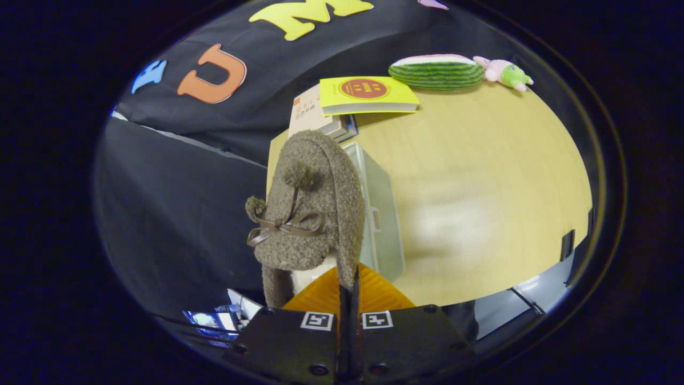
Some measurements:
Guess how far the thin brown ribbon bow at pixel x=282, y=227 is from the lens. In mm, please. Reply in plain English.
The distance from the camera to the thin brown ribbon bow at pixel x=282, y=227 is 122 millimetres.
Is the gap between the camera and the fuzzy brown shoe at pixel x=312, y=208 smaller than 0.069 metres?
no
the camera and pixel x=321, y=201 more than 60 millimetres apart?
yes
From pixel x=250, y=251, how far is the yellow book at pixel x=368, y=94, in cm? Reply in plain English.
The direct distance between pixel x=250, y=251 and the yellow book at pixel x=368, y=94 works out to 110.3 centimetres.
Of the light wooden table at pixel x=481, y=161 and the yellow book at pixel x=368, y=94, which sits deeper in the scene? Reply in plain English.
As for the light wooden table at pixel x=481, y=161 and the yellow book at pixel x=368, y=94, the farther away is the yellow book.
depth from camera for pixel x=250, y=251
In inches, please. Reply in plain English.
Pixel x=250, y=251 is at a depth of 35.4 inches.
